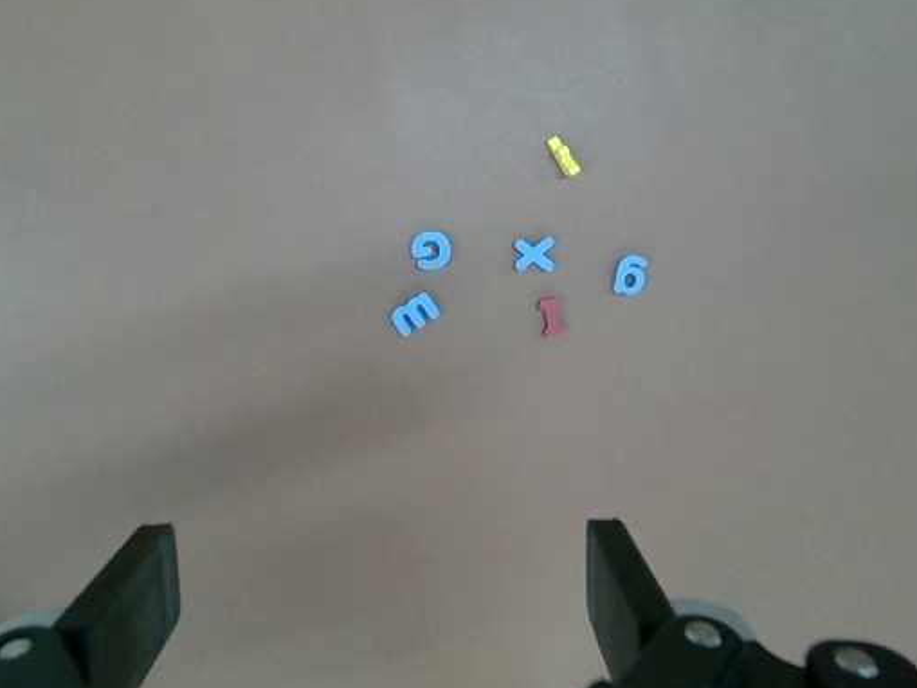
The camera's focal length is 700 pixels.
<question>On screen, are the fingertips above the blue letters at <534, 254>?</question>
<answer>no</answer>
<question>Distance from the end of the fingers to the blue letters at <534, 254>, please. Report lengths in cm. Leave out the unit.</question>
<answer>42.3</answer>
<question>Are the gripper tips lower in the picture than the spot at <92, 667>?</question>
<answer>no</answer>
